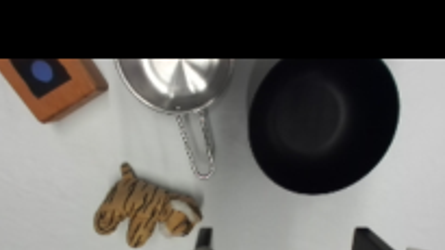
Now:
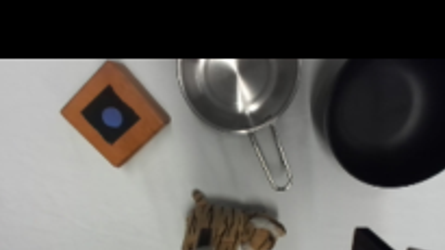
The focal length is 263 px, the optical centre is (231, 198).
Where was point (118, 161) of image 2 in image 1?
[44, 118]
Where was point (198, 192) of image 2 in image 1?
[127, 166]
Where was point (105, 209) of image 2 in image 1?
[29, 165]
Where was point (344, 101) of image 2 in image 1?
[276, 106]
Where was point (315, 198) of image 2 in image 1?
[240, 193]
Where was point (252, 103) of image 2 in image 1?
[190, 89]
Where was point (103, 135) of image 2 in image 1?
[30, 87]
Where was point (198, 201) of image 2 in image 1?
[124, 174]
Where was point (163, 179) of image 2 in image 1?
[94, 146]
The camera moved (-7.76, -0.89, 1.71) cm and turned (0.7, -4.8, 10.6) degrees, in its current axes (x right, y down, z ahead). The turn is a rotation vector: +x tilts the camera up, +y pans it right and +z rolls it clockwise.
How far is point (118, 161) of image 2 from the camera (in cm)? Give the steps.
In image 1: (44, 118)
Lens distortion: small
With the camera's turn undone = (44, 118) rotated by (-0.7, 4.8, -10.6) degrees = (65, 157)
Disparity in x = 65 - 118 = -53 px
Pixels from centre = 65 - 231 = -166 px
Depth = (focal length * move right - pixels from centre * move ahead) / disparity = (263 * (-7.76) - (-166) * 1.71) / (-53) = (-2040.88 - (-283.86)) / (-53) = -1757.02 / (-53) = 33.2 cm
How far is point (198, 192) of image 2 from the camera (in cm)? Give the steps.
In image 1: (127, 166)
Lens distortion: small
With the camera's turn undone = (127, 166) rotated by (-0.7, 4.8, -10.6) degrees = (148, 187)
Disparity in x = 148 - 198 = -50 px
Pixels from centre = 148 - 231 = -83 px
Depth = (focal length * move right - pixels from centre * move ahead) / disparity = (263 * (-7.76) - (-83) * 1.71) / (-50) = (-2040.88 - (-141.93)) / (-50) = -1898.95 / (-50) = 38.0 cm
